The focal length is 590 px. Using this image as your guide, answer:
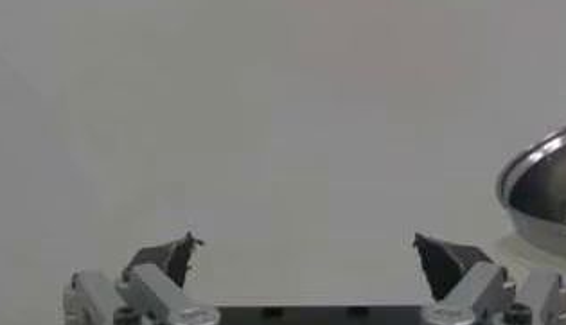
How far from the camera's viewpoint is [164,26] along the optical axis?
0.590 m

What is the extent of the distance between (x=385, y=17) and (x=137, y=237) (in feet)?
1.145

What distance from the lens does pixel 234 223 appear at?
64.3cm

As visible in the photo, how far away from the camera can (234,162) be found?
62.8 centimetres

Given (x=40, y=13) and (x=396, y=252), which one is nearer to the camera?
(x=40, y=13)

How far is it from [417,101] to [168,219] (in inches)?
11.57

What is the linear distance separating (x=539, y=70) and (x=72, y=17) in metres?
0.491

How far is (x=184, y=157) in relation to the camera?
2.039ft

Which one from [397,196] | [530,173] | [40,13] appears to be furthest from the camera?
[397,196]

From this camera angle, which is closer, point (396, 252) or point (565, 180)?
point (565, 180)

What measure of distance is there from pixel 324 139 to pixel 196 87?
14.5 centimetres

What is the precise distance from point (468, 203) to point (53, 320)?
0.468 metres

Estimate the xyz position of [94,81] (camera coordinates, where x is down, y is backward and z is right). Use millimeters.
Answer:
(-83, -597, -193)

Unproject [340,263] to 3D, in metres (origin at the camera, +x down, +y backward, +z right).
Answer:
(0.109, -0.665, 0.063)

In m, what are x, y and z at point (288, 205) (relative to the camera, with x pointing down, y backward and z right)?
(0.045, -0.644, 0.006)

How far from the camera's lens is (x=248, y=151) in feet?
2.055

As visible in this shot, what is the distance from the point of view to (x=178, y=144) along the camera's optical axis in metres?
0.618

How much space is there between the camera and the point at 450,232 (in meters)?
0.668

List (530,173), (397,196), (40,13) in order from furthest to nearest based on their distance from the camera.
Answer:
(397,196) → (40,13) → (530,173)

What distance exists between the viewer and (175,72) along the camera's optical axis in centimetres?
60.2

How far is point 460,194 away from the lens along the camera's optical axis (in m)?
0.657

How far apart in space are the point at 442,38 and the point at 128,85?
0.331m

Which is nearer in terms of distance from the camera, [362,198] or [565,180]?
[565,180]
